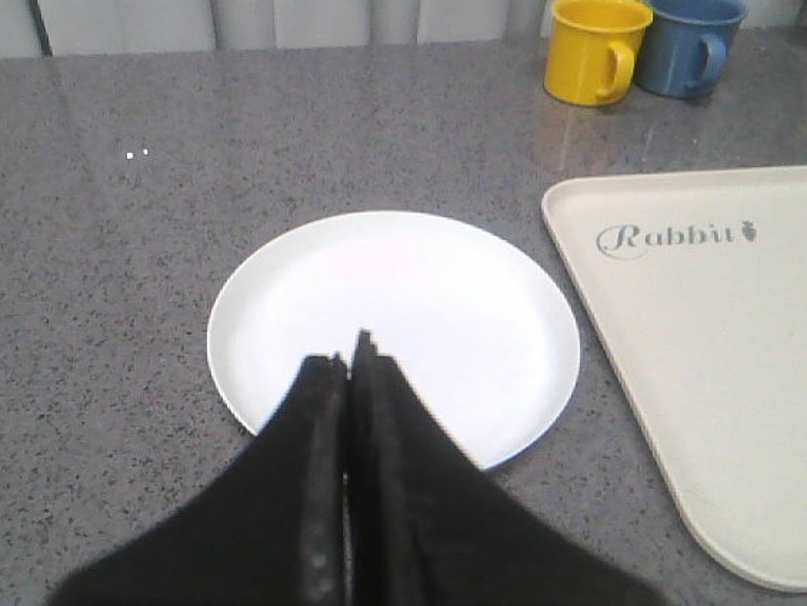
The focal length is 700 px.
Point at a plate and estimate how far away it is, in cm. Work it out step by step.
Position in the image: (473, 320)
Opposite edges: (214, 304), (578, 360)
Size in pixels = sqrt((578 - 214)^2 + (360 - 304)^2) = 368 px
True size: about 18.4 cm
Depth = focal length * true size / size in pixels = 700 * 18.4 / 368 = 35.0 cm
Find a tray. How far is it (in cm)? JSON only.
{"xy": [686, 262], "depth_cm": 40.9}
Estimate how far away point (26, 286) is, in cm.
41.0
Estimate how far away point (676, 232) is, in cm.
43.2
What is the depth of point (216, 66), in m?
0.642
